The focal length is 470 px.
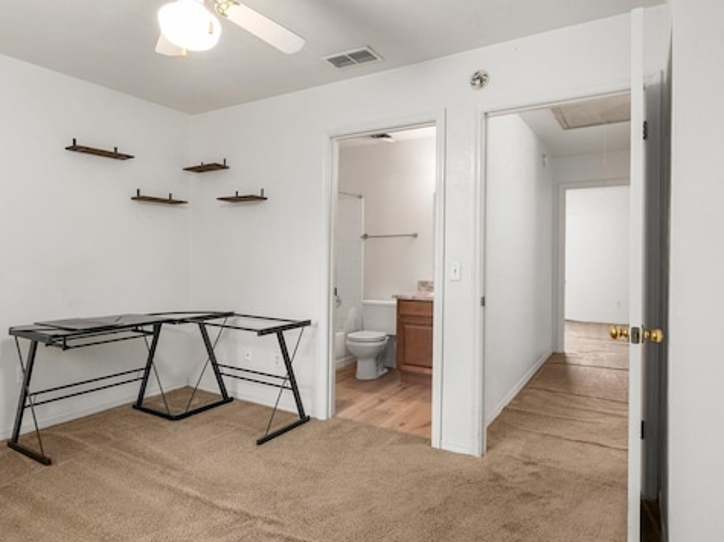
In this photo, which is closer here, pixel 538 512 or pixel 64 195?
pixel 538 512

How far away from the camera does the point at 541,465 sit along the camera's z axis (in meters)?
2.63

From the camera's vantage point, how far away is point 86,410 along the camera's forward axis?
11.3 feet

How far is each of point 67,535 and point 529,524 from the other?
1.96m

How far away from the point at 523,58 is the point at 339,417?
263cm

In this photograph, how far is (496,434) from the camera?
122 inches

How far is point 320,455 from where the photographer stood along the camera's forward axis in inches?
109

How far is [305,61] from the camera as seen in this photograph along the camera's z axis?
2941 millimetres

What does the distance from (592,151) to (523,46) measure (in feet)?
11.1

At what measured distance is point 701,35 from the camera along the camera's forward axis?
1.35 m

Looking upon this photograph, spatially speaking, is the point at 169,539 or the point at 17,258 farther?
the point at 17,258

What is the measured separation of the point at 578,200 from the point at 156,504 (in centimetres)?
823

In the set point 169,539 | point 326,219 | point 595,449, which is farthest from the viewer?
point 326,219

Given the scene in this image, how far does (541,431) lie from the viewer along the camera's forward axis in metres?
3.14

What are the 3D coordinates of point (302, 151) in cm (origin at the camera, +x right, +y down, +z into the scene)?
(-44, -89, 346)

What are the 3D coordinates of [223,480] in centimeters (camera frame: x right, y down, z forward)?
(-72, 109, 246)

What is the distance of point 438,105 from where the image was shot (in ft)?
9.33

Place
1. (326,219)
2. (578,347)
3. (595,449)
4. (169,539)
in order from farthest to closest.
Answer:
1. (578,347)
2. (326,219)
3. (595,449)
4. (169,539)

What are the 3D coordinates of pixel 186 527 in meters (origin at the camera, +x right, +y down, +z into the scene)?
(-0.75, 1.10, 2.04)

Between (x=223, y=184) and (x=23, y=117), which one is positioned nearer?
(x=23, y=117)

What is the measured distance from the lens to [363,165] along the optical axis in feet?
17.5

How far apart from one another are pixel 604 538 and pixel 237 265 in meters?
3.02

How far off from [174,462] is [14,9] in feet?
8.30
